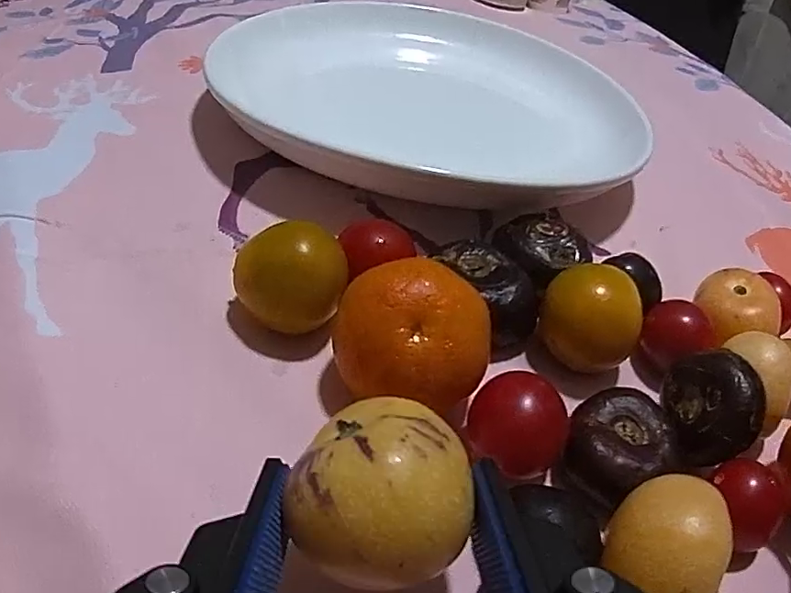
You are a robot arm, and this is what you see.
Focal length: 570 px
Which direction, left or right, would you tug the white oval plate at pixel <571, 183> to get it farther from the middle of the image? Answer: right
In a Cartesian frame with y pointing up over the image, would subtracting the y of the yellow purple-streaked fruit at pixel <378, 522> from the y of the bigger orange at pixel <412, 330> give a positive or negative number? Answer: positive
Cutting a taut straight cable from the camera to each object, which object, the bigger orange at pixel <412, 330> or the yellow purple-streaked fruit at pixel <378, 522>, gets the shorter cable? Answer: the yellow purple-streaked fruit
